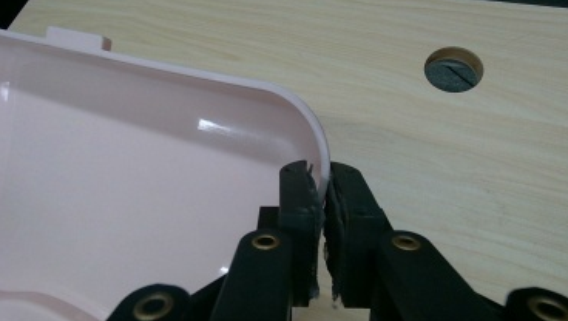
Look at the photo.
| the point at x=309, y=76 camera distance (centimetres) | 33 |
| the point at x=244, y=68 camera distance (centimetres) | 35 |
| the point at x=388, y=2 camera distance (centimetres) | 34 |
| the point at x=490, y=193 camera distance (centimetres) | 25 |
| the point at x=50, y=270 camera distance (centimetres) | 18 |
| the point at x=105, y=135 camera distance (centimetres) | 18 |
